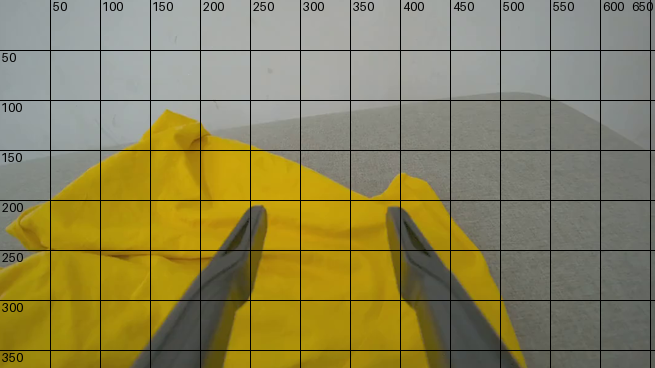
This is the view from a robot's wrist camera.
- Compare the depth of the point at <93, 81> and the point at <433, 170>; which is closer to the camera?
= point at <433, 170>
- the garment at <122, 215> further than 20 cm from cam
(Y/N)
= Y
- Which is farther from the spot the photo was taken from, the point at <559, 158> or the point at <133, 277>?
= point at <559, 158>
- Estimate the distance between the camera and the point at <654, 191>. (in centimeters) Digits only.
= 23.3
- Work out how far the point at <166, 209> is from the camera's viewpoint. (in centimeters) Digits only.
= 26.0
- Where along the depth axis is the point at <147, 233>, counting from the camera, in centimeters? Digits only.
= 24.2
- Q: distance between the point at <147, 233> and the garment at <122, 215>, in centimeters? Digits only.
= 3.3
